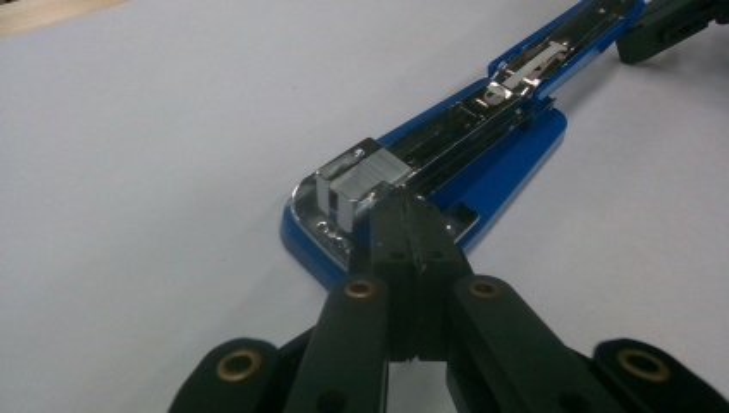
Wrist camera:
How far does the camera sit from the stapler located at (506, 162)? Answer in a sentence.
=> That's 5.9 inches.
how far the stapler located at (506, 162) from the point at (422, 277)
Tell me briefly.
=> Around 3.7 inches.
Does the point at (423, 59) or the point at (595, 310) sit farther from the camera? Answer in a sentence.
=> It's the point at (423, 59).
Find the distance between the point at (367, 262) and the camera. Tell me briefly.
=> Depth: 3.5 inches.
